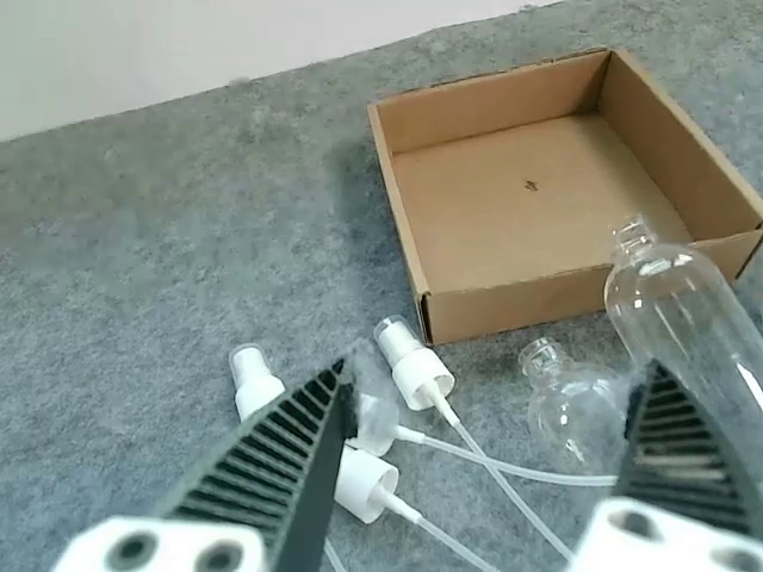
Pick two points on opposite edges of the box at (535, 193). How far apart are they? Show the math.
Physical size ≈ 15.2 cm
Endpoints: (396, 225), (721, 152)
Size in the image = √((721 − 396)² + (225 − 152)²) = 333 px
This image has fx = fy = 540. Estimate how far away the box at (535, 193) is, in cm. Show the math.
Distance from the camera = focal length × physical size / size in the image = 540 × 15.2 / 333 = 24.6 cm
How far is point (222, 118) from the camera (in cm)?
40.1
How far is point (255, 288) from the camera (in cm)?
29.2
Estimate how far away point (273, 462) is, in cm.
9.4
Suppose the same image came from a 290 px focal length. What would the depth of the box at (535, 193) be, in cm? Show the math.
Distance from the camera = focal length × physical size / size in the image = 290 × 15.2 / 333 = 13.2 cm
